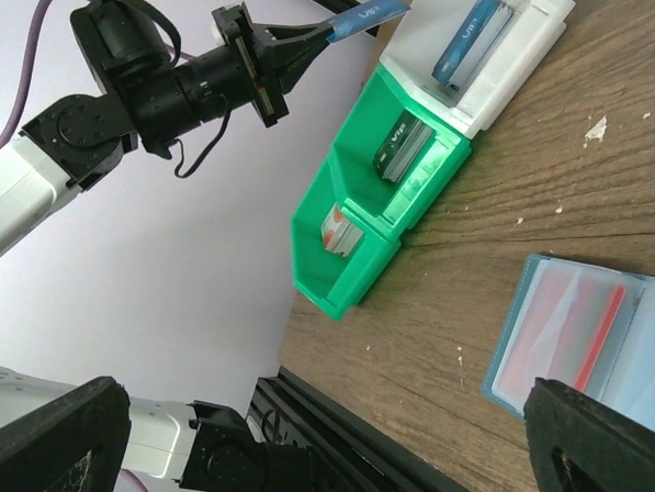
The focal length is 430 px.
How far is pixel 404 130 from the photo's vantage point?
1.675 feet

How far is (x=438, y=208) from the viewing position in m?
0.434

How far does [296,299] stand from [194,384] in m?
0.229

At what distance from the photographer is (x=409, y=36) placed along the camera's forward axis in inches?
18.93

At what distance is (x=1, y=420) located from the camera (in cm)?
33.6

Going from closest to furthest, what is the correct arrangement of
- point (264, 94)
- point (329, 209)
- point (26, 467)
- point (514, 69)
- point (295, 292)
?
1. point (26, 467)
2. point (514, 69)
3. point (264, 94)
4. point (329, 209)
5. point (295, 292)

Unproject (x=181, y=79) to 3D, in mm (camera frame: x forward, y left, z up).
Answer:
(388, 133, 151)

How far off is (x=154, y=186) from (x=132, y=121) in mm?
352

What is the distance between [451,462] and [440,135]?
0.878ft

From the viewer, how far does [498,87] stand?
0.355 meters

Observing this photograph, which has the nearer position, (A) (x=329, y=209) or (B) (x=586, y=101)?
(B) (x=586, y=101)

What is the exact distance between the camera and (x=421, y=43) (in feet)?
1.596

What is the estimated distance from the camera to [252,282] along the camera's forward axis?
0.765 metres

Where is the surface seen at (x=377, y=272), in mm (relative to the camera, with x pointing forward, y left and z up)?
(481, -56, -30)

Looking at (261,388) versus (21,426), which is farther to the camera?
(261,388)

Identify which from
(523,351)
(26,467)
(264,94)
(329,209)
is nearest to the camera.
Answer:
(26,467)

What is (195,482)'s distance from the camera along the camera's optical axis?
388 millimetres

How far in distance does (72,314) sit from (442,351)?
1.891ft

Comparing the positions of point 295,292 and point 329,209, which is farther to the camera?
point 295,292

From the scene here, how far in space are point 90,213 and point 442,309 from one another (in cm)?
57.1

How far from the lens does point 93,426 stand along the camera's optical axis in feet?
0.261

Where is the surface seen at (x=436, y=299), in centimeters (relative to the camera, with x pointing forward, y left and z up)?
(38.9, -9.8, -4.8)

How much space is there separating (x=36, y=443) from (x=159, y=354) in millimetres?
692
